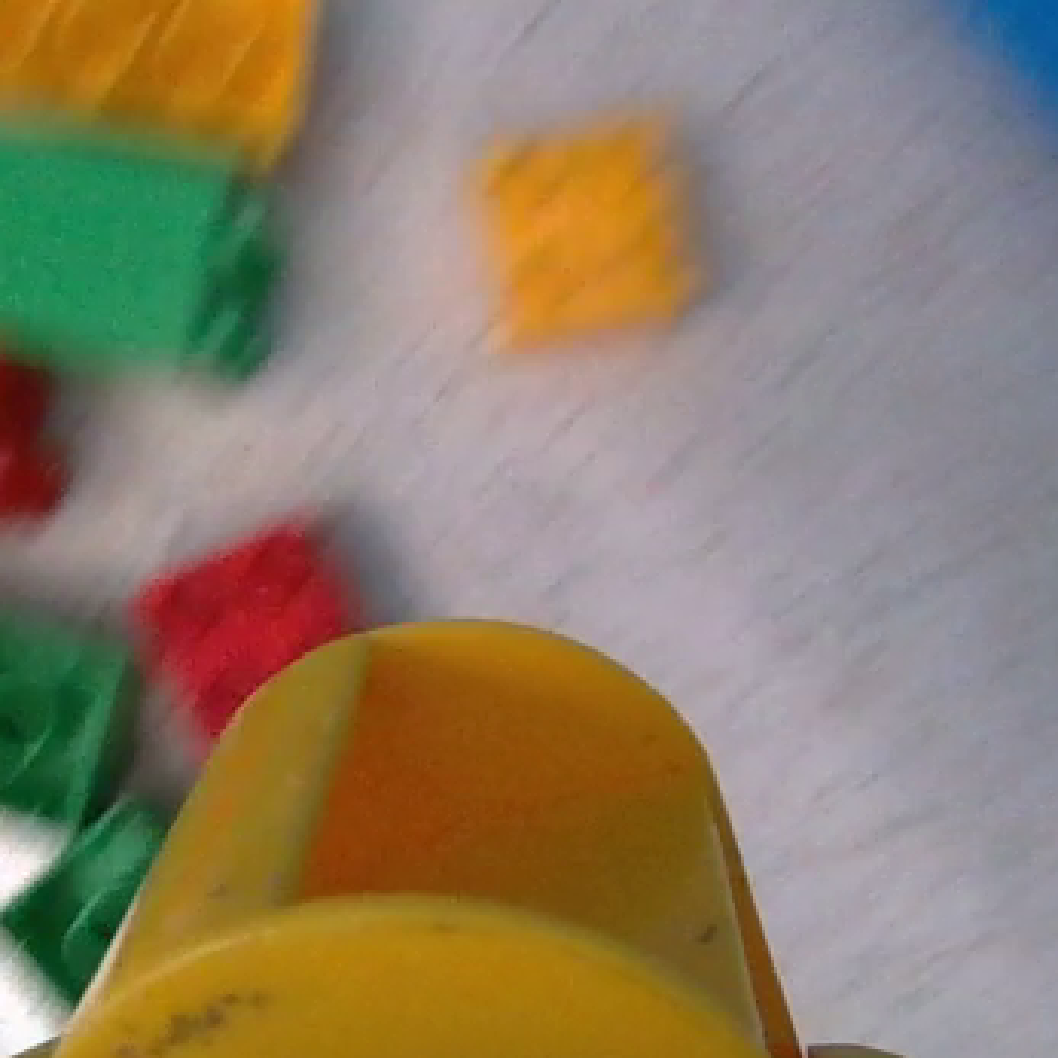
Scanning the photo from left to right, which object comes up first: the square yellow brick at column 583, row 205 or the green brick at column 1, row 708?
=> The green brick
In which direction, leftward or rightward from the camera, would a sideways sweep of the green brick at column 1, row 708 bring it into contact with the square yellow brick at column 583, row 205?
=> Rightward
